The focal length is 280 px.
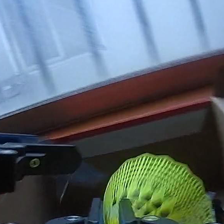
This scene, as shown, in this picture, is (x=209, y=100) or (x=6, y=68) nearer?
(x=209, y=100)

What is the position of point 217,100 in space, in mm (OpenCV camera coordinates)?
(122, -15, 320)

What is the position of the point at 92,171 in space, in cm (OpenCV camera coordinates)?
(-2.5, 7.7, 36.9)

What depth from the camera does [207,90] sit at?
1.432ft

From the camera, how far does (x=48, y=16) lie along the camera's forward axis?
57.5 cm

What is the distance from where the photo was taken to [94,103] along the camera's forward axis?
0.478 m

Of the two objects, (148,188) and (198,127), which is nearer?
(148,188)

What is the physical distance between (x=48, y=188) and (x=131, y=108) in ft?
0.607

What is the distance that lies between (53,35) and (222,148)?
0.420 m

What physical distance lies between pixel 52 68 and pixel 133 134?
32.2 cm

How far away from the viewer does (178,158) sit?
351 millimetres

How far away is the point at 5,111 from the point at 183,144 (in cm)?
44.5

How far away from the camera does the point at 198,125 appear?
340 millimetres

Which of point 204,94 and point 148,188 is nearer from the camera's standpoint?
point 148,188

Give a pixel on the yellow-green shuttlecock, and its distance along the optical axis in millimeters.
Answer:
[154, 190], 138 millimeters

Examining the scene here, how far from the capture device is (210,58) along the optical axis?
0.450m

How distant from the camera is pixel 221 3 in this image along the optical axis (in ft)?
1.837

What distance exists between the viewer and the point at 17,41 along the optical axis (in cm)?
59.0
